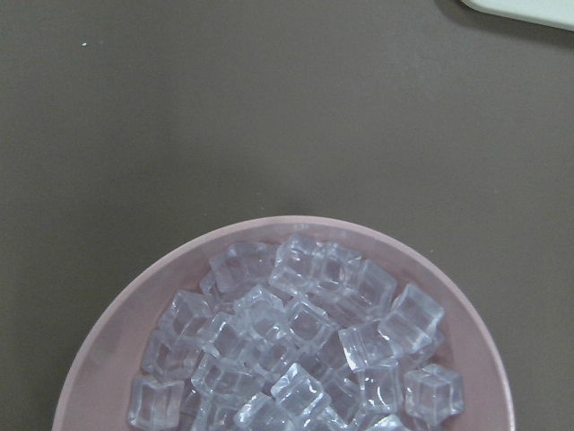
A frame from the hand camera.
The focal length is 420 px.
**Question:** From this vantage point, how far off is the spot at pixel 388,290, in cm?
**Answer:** The spot at pixel 388,290 appears at a camera distance of 22.0 centimetres.

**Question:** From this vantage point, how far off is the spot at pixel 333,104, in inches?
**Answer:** The spot at pixel 333,104 lies at roughly 11.4 inches from the camera.

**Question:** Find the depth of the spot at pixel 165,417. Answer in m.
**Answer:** Seen from the camera, the spot at pixel 165,417 lies at a depth of 0.218 metres.

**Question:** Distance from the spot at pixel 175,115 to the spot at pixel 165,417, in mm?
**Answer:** The estimated distance from the spot at pixel 175,115 to the spot at pixel 165,417 is 182 millimetres.

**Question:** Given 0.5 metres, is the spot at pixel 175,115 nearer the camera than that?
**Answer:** yes

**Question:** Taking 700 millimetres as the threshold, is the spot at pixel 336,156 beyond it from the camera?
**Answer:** no

